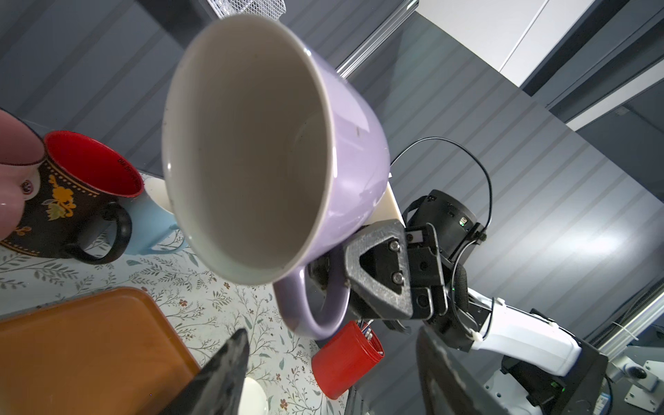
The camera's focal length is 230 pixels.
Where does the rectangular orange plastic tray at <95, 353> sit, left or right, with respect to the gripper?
left
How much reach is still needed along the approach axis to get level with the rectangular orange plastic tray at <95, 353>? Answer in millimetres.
104mm
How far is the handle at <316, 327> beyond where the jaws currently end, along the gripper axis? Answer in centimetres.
0.6cm
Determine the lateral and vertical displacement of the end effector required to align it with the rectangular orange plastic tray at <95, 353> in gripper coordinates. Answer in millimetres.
left by 259mm, down by 162mm
